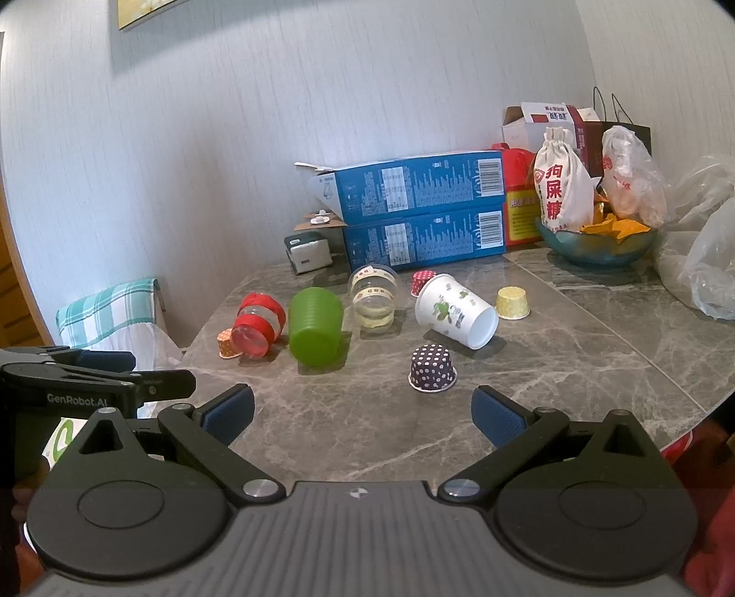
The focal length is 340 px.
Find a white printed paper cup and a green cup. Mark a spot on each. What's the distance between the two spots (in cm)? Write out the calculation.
White printed paper cup: at (450, 307), depth ≈ 35.7 cm
Green cup: at (315, 309), depth ≈ 38.9 cm
Difference across the image ≈ 14.7 cm
Depth difference = 38.9 − 35.7 = 3.2 cm
Straight-line distance = √(difference across the image² + depth difference²) = √(14.7² + 3.2²) = 15.0 cm
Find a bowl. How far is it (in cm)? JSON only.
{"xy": [583, 249], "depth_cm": 43.5}
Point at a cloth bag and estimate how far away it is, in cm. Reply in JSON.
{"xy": [565, 187], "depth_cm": 44.8}
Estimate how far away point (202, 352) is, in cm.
47.1
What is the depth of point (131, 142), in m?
0.674
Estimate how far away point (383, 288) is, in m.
0.430
